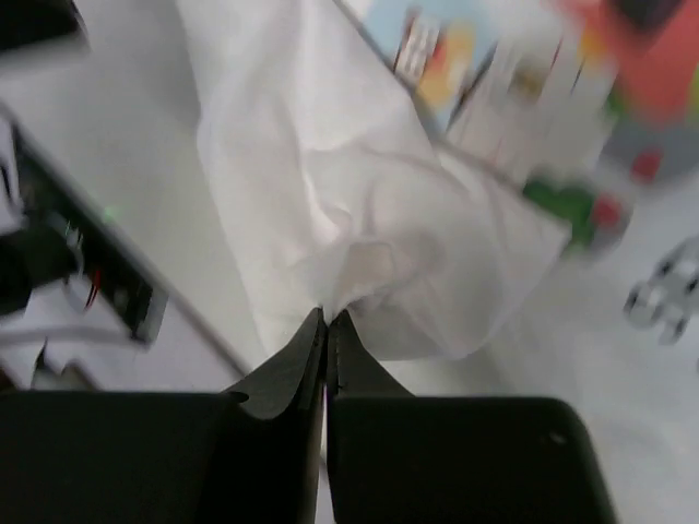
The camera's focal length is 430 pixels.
**Side offset from my fingertips to the white cloth at column 343, row 213?**
right: 0.3 cm

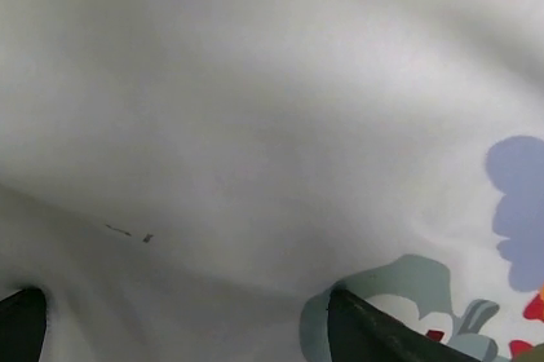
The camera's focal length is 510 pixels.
**Side offset from my fingertips to the cloth at column 190, row 128?**
right: 0.2 cm

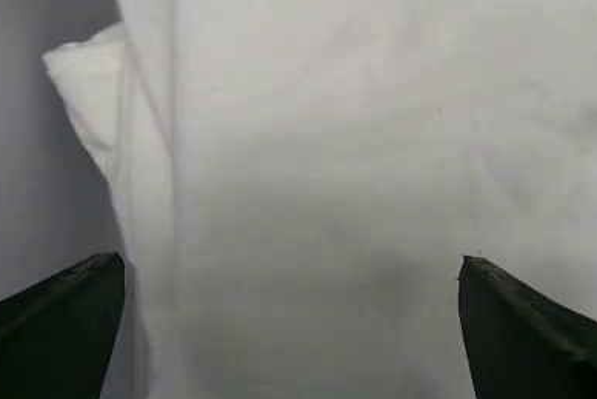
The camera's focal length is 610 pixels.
**Side offset from my fingertips to the white cloth at column 545, row 23?**
right: 7.9 cm

